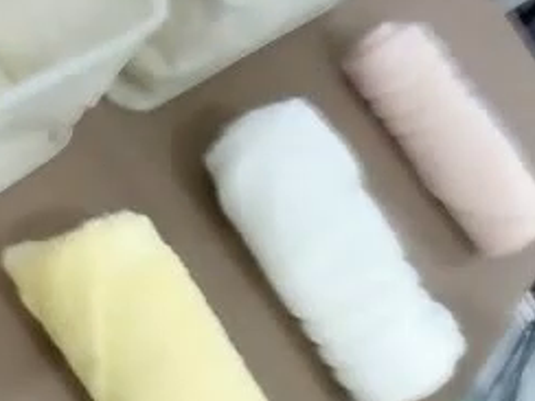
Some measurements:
**Question:** Does the part of the pale yellow towel seen at column 137, row 329 lie within pixel columns 0 to width / 2?
**Answer:** Yes.

**Question:** If arms enter from the left and right edges of the photo and the nearer arm always does the grasp, should the left arm take the pale yellow towel seen at column 137, row 329?
**Answer:** Yes.

